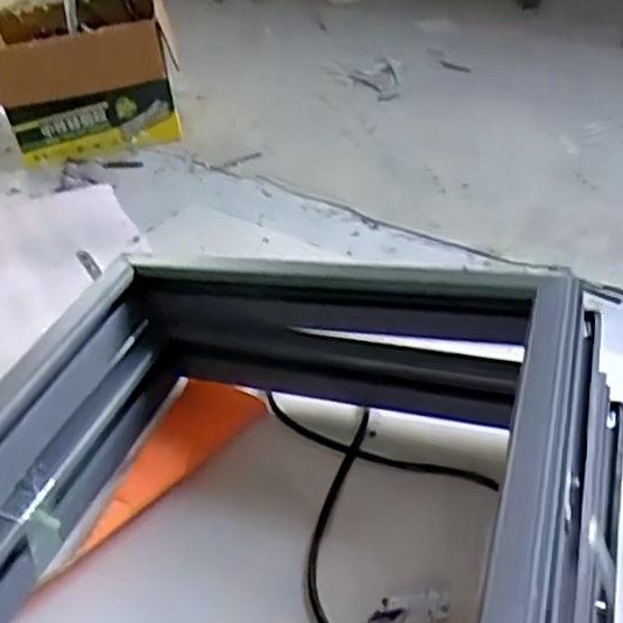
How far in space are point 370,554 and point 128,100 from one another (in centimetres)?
105.6

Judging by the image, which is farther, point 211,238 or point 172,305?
point 211,238

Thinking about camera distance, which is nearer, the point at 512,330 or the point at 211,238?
the point at 512,330

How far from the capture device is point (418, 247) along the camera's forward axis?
1239mm

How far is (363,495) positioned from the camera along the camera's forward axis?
0.837 metres

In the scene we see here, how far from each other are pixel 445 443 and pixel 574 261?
1.447 feet

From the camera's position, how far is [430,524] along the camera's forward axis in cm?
82.6

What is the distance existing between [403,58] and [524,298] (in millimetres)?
1175

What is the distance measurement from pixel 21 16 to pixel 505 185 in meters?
1.028

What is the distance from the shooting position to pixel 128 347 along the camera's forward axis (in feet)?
2.907

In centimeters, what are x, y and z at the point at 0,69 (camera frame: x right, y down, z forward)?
(-55.3, -43.1, 143.0)

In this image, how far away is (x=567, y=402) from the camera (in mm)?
695

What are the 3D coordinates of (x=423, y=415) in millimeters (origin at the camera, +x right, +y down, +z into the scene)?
(127, 118, 893)

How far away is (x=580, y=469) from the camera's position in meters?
0.645

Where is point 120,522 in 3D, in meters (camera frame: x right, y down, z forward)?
(-0.200, 0.221, 0.832)

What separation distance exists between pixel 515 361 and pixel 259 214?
685mm

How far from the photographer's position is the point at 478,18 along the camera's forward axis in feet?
6.719

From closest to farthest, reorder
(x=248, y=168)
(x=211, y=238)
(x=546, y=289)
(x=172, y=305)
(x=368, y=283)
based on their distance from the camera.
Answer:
1. (x=546, y=289)
2. (x=368, y=283)
3. (x=172, y=305)
4. (x=211, y=238)
5. (x=248, y=168)

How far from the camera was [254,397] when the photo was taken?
3.170 ft

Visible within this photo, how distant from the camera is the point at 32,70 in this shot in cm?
144.3

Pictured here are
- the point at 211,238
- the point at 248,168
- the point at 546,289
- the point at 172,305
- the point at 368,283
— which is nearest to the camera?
the point at 546,289

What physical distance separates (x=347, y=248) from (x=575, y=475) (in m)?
0.704

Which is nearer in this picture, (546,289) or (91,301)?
(546,289)
